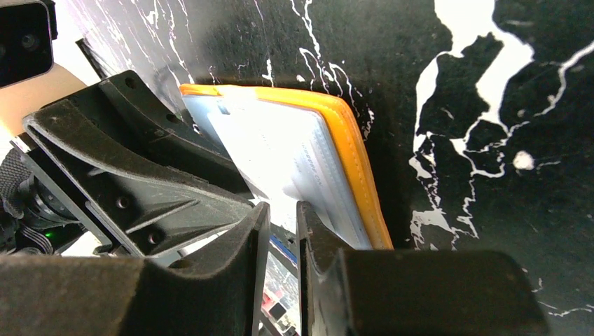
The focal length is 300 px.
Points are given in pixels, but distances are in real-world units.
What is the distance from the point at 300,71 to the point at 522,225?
0.264ft

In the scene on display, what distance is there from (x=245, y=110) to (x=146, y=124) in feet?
0.288

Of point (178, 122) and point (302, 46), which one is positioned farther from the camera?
point (178, 122)

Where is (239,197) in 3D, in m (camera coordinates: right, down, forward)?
(-0.032, 0.014, 0.169)

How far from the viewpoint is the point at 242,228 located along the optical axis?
0.345 ft

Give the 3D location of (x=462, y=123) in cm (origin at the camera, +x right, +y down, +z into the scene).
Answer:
(3.9, -1.1, 7.2)

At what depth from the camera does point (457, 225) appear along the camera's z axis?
0.305 ft

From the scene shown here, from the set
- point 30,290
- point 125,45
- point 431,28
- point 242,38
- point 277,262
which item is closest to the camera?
point 30,290

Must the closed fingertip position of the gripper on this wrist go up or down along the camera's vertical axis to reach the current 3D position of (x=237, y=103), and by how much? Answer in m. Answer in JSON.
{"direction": "up", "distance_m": 0.048}

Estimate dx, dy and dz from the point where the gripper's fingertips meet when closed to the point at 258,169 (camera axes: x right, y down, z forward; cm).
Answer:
(-1.3, -1.8, 1.6)

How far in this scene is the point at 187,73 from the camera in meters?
0.200

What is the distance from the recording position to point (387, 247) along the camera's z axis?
121mm

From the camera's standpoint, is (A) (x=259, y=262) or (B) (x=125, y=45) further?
(B) (x=125, y=45)

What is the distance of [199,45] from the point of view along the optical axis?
159mm

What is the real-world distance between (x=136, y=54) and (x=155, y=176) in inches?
6.93

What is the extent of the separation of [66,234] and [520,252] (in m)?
0.311

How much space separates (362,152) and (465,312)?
72mm

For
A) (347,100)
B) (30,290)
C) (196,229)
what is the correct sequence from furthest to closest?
1. (196,229)
2. (347,100)
3. (30,290)

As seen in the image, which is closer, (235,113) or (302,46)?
(302,46)

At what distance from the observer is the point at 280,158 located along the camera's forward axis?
0.137 metres

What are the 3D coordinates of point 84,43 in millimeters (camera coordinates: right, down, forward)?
(-369, -222, 520)

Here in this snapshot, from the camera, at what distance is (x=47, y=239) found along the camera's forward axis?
24.3 cm

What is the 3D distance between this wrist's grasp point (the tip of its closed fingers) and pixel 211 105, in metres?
0.065

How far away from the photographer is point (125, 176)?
0.155 m

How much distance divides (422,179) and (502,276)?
6.3 centimetres

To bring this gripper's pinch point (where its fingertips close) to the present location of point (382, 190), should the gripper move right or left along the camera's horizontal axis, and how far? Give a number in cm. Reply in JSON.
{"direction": "right", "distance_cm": 3.9}

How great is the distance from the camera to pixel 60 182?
0.166m
